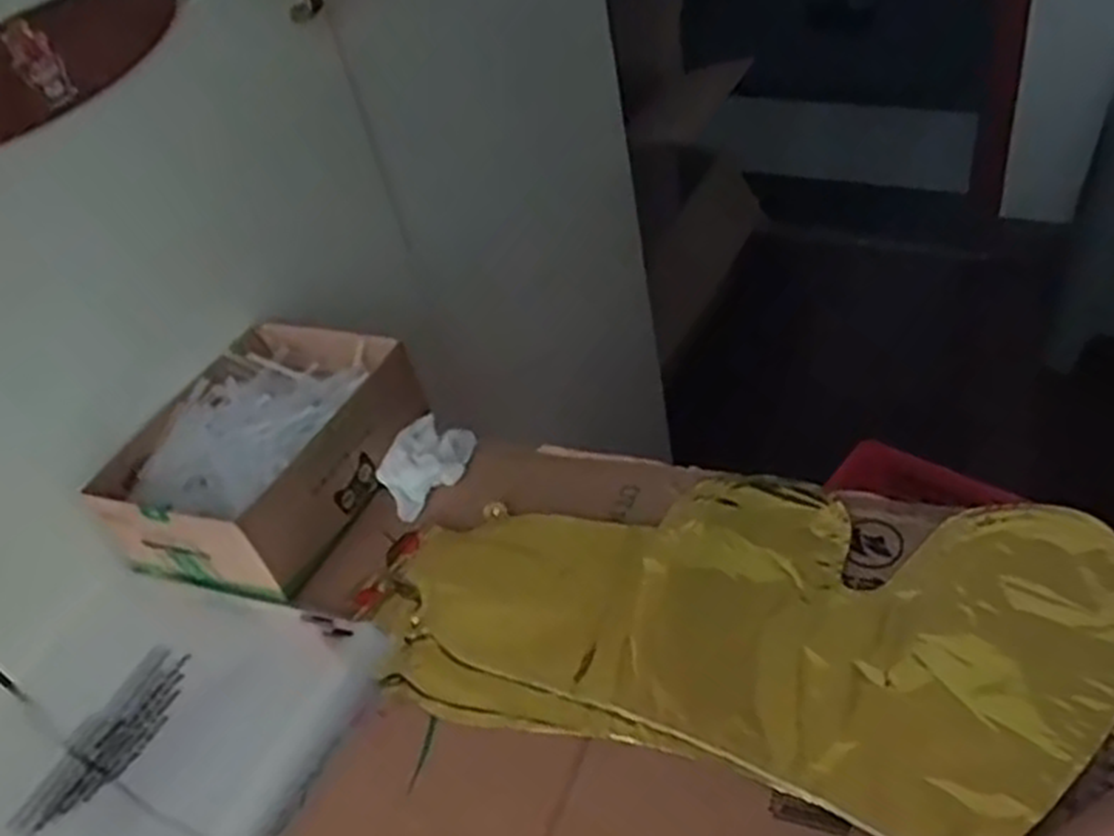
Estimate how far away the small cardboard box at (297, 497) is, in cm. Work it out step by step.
Opposite edges: (154, 574), (392, 337)
Physical size ≈ 22.3 cm
Size in the image = √((392 − 154)² + (574 − 337)²) = 336 px
Focal length ≈ 960 px
Distance from the camera = focal length × physical size / size in the image = 960 × 22.3 / 336 = 63.7 cm
